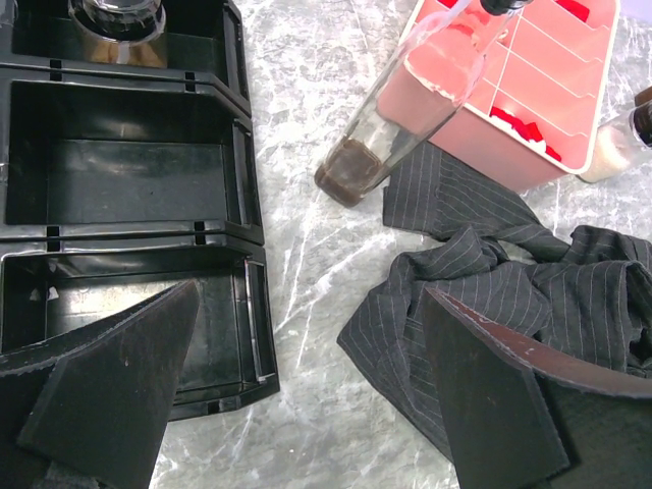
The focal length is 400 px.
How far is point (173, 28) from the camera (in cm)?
39.3
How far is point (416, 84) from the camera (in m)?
0.240
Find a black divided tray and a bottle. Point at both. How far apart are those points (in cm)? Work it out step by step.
Black divided tray: at (62, 285), depth: about 31.0 cm
Bottle: at (405, 107), depth: about 25.6 cm
Offset in the image plane: about 28.5 cm
Depth offset = 31.0 - 25.6 = 5.4 cm
Distance = sqrt(offset in the image plane^2 + depth offset^2) = sqrt(28.5^2 + 5.4^2) = 29.0 cm
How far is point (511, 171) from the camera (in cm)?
43.9
